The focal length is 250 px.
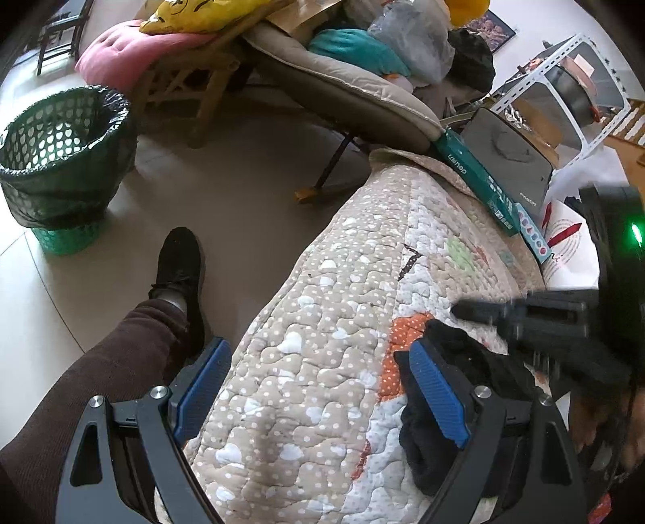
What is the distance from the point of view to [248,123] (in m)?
0.82

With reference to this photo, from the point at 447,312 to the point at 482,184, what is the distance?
452mm

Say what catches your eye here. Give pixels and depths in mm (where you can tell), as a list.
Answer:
- quilted patterned blanket (322, 346): 167 mm
- cluttered lounge chair (343, 92): 415 mm
- green mesh bin (60, 160)

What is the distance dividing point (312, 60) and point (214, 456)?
629mm

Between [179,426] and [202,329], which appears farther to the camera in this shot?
[202,329]

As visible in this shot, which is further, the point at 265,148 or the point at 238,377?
the point at 265,148

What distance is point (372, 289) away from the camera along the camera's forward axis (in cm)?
21.2

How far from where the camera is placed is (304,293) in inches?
7.85

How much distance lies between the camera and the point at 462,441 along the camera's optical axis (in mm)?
53

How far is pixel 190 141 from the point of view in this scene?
1.944 ft

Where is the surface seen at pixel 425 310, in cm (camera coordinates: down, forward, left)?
(3.6, 21.3, -9.6)

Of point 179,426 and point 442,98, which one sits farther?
point 442,98

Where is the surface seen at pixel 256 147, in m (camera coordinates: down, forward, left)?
(-0.424, 0.755, 0.219)

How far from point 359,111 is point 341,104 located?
0.04 m

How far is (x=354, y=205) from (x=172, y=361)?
0.31 metres

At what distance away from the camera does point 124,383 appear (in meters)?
0.14

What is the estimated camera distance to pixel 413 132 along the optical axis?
18.00 inches

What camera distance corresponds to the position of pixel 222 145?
672 mm
